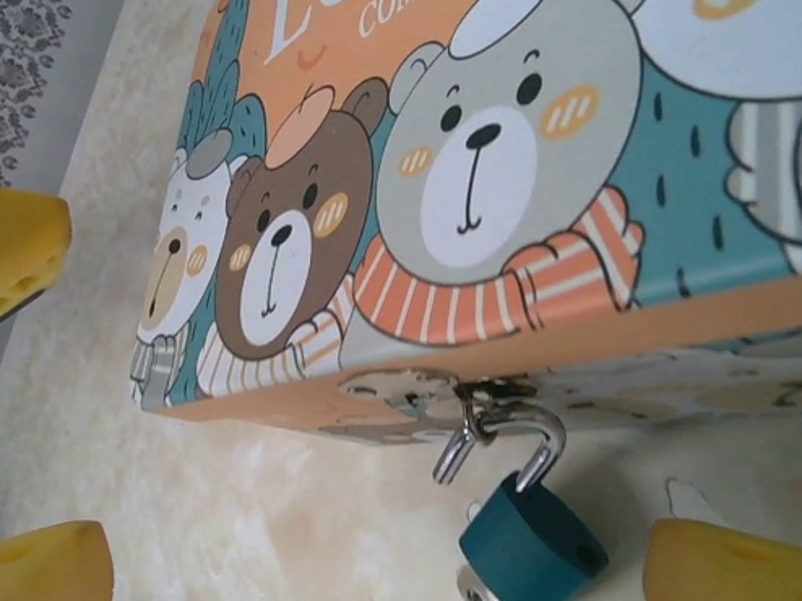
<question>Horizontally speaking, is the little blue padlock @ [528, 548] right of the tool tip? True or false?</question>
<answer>true</answer>
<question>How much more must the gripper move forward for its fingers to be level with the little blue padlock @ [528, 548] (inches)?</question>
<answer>0.9 in along the approach axis.</answer>
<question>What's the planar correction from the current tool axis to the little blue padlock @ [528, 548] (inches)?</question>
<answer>Move 1.2 in right and 0.9 in down.</answer>
